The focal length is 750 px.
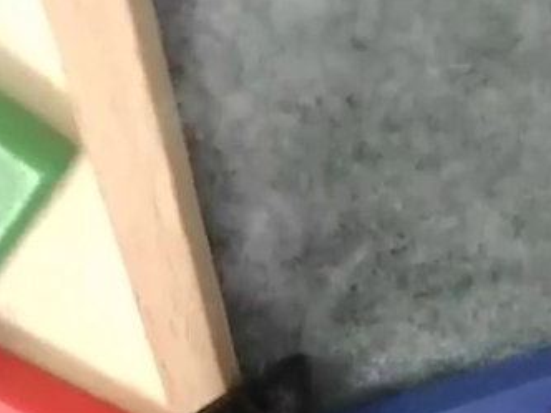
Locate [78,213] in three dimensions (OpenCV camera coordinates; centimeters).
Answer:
(-2.8, 0.1, 11.0)

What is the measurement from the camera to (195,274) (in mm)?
111

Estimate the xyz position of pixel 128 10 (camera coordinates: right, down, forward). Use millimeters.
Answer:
(-17, -23, 94)

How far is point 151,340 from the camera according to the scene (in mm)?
119

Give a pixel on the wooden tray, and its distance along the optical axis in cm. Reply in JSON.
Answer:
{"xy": [146, 163], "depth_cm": 10.3}

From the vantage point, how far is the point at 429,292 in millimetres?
115

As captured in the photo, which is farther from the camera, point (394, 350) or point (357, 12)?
point (394, 350)

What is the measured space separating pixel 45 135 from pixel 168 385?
0.145 feet

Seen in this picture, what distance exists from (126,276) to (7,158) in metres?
0.03

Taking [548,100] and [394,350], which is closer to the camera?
[548,100]

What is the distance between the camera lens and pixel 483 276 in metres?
0.11

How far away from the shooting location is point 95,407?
0.13 metres

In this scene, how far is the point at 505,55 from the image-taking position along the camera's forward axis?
9.6 cm

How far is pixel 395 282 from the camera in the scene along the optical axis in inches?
4.51

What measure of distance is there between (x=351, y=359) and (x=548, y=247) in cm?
3.7

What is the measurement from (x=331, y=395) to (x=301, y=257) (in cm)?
2.8

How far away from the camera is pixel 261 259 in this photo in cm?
11.5
